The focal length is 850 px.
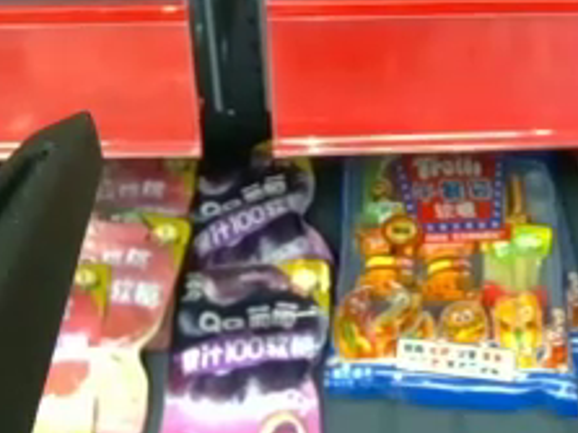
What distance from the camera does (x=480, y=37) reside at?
204 mm

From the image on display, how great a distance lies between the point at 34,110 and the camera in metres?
0.220

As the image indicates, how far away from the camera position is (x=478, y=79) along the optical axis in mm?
210

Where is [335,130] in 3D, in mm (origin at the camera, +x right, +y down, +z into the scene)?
(13, -22, 220)

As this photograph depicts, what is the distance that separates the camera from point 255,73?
21.7 cm

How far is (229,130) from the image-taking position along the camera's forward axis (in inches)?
9.14

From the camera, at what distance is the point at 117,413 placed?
49.9 centimetres

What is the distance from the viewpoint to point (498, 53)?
0.206m

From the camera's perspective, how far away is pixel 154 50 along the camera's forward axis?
0.687 feet

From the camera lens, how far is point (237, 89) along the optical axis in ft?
0.718

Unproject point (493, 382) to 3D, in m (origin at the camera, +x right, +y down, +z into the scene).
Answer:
(0.117, 0.094, 0.475)

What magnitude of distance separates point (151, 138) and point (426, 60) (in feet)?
0.241

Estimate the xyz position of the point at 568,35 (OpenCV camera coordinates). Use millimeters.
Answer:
(69, -45, 202)
